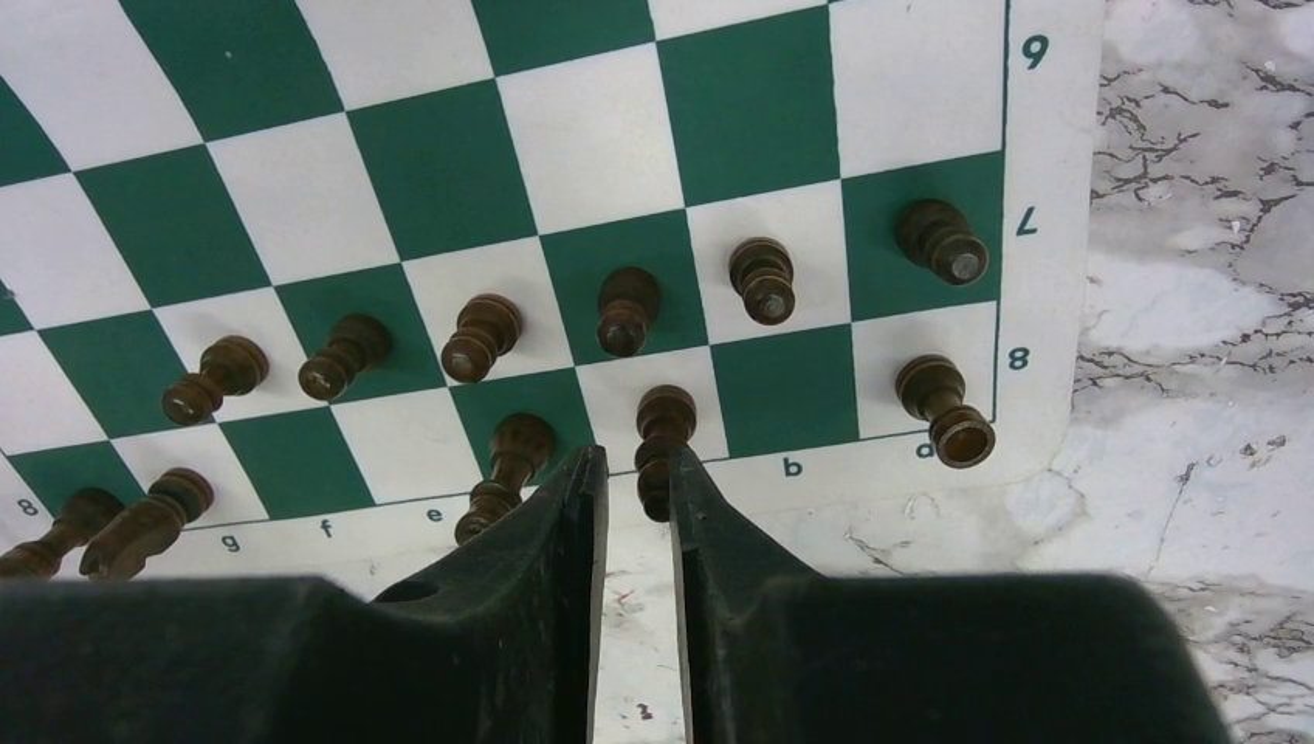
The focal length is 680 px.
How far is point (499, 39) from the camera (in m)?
0.147
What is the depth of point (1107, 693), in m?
0.030
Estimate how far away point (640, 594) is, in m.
0.225
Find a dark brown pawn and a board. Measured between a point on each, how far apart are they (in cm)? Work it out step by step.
Dark brown pawn: at (234, 365), depth ~ 17.9 cm
Board: at (288, 163), depth ~ 16.1 cm
Gap across the image ~ 5.4 cm
Depth gap = 17.9 - 16.1 = 1.8 cm
Total distance = sqrt(gap across the image**2 + depth gap**2) = sqrt(5.4**2 + 1.8**2) = 5.7 cm
